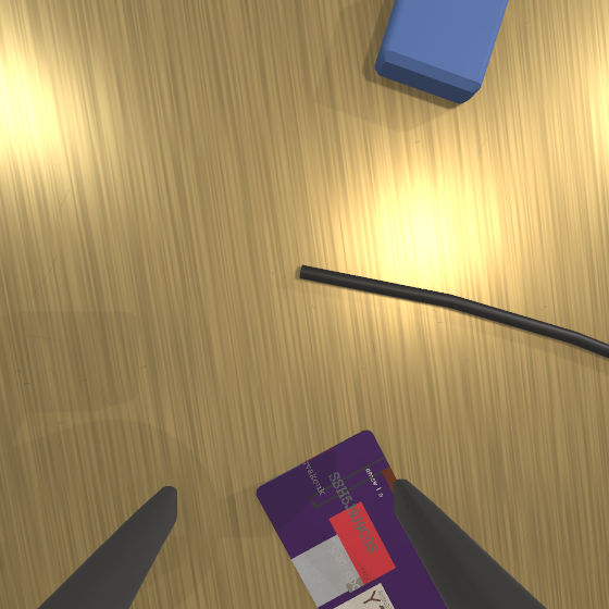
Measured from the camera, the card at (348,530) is 6 inches away.
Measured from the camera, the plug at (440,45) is 5 inches away.
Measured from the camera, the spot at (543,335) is 6 inches away.
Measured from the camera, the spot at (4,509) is 6 inches away.
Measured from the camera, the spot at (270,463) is 6 inches away.
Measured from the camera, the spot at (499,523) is 6 inches away.
